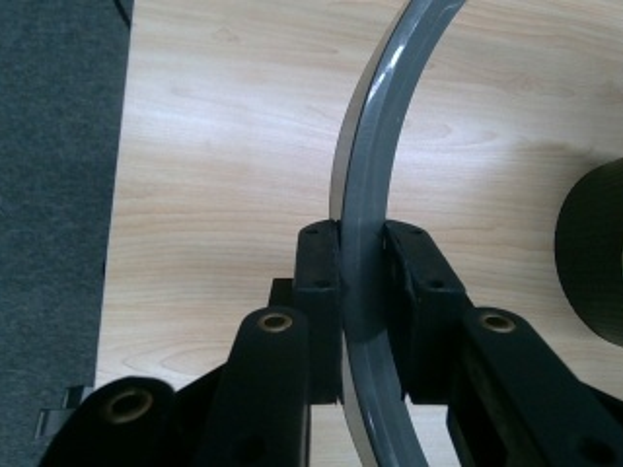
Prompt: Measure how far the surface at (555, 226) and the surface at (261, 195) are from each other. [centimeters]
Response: 29.6 centimeters

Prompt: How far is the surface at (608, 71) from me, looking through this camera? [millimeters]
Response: 455 millimeters

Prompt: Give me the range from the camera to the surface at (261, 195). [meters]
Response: 0.367 meters

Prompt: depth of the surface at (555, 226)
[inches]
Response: 16.6 inches

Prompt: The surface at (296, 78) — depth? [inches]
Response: 15.1 inches

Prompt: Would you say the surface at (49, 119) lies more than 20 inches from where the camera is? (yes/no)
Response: yes

